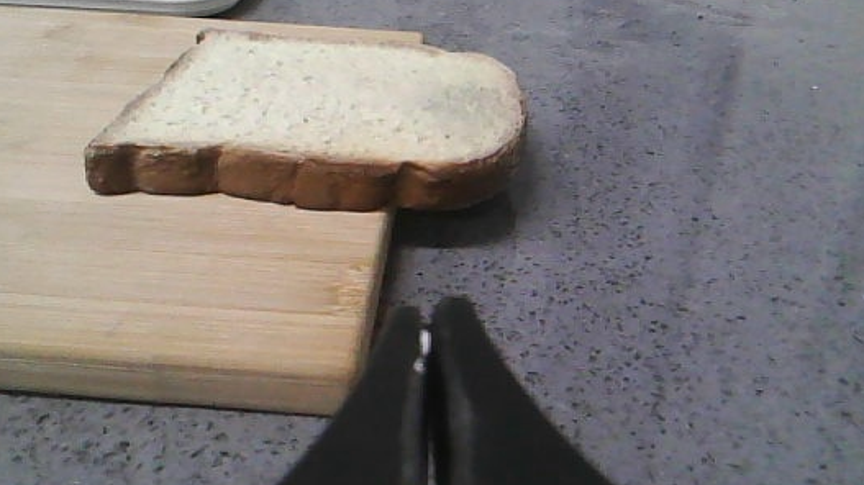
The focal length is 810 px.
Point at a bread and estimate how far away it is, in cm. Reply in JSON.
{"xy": [313, 117], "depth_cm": 28.4}
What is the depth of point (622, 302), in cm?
25.0
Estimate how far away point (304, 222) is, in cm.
25.5
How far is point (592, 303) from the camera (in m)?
0.25
